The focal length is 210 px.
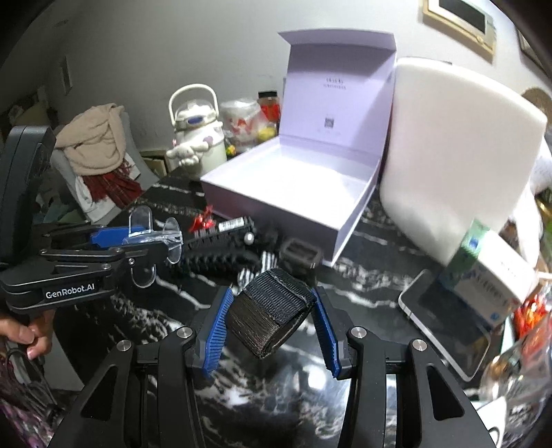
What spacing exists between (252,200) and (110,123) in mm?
936

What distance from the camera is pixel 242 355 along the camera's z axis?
17.7 centimetres

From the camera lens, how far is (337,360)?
6.3cm

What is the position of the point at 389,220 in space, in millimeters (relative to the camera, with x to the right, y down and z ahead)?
(186, -24, 300)

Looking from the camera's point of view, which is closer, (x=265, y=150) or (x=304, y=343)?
(x=304, y=343)

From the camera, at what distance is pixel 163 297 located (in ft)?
0.742

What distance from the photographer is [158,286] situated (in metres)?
0.237

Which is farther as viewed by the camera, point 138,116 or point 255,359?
point 138,116

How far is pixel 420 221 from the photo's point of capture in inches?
9.59

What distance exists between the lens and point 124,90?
745 mm

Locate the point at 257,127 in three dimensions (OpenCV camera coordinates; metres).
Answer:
(-0.036, -0.274, 0.489)

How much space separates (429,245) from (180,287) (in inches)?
13.15

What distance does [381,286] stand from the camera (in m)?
0.220

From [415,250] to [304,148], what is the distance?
0.293 m

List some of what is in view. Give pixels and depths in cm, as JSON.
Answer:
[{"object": "black buckle", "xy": [300, 257], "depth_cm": 20.7}, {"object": "black webbing roll", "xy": [273, 310], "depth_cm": 9.5}]

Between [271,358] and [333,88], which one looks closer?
[271,358]

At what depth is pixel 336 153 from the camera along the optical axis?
1.242ft

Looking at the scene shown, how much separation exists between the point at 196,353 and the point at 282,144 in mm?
447
